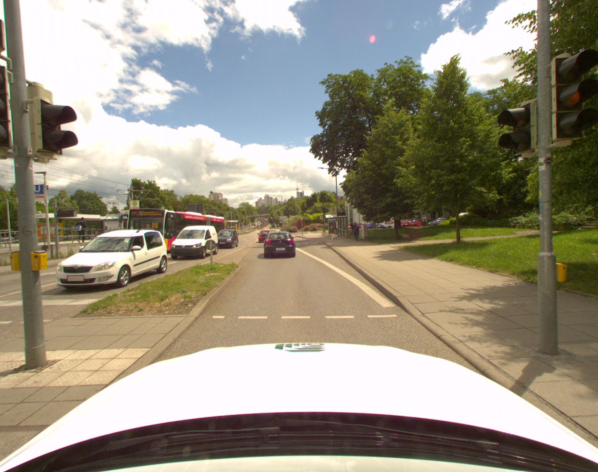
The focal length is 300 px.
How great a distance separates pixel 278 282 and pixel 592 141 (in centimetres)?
736

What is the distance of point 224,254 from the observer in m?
18.8

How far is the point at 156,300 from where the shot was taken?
19.5ft

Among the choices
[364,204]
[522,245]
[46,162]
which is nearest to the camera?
[46,162]

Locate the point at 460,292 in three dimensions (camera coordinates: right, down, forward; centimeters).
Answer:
(325, 112, 621)

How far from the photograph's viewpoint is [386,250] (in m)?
16.1

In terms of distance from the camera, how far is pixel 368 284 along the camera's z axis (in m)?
8.12

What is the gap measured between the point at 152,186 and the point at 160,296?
232ft

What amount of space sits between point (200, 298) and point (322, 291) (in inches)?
109

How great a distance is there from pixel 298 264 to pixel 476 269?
6775 millimetres

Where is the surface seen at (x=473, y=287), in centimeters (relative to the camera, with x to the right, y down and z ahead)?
(372, 109, 656)

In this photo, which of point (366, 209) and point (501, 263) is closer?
point (501, 263)

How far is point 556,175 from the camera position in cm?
666

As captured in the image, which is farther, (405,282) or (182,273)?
(182,273)

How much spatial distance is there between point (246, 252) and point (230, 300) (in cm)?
1389

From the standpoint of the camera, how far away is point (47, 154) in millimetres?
3260

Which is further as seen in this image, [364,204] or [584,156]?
[364,204]

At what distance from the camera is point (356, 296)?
22.4ft

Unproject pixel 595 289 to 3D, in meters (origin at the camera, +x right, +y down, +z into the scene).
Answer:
(5.34, 0.96, 5.56)

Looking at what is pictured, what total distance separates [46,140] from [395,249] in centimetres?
1524

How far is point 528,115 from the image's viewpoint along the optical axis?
3.50 metres

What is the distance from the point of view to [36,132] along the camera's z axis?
3437mm

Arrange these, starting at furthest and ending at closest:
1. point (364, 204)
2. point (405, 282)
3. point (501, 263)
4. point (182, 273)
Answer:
point (364, 204) > point (182, 273) > point (501, 263) > point (405, 282)
